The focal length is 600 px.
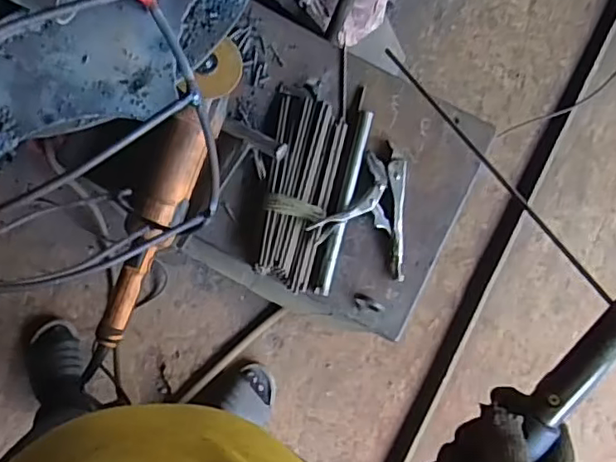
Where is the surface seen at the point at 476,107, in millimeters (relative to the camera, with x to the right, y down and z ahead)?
(382, -282, 1395)

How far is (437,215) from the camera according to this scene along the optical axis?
0.794 meters

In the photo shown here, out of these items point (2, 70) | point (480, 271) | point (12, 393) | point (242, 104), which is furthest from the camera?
point (480, 271)

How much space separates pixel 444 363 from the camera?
4.245 ft

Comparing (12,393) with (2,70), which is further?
(12,393)

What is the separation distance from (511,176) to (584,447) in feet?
2.085

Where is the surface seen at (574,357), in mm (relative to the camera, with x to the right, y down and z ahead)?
(178, 85, 414)

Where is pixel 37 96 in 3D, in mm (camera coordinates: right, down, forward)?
(-197, -98, 424)

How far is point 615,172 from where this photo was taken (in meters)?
1.452

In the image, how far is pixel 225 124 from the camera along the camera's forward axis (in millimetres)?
755

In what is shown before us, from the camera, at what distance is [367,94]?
31.81 inches

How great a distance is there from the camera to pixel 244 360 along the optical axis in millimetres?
1240

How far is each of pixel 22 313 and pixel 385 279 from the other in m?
0.795

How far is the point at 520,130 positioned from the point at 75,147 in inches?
40.17

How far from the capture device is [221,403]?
1.195m

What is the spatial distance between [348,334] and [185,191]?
0.682 metres

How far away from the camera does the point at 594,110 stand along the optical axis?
1442mm

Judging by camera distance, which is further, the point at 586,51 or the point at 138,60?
the point at 586,51

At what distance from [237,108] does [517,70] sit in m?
0.873

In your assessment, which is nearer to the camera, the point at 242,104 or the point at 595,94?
the point at 242,104

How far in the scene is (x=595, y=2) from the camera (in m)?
1.450

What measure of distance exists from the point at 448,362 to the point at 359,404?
0.208 meters

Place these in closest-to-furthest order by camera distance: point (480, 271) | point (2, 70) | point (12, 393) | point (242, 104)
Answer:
point (2, 70) < point (242, 104) < point (12, 393) < point (480, 271)
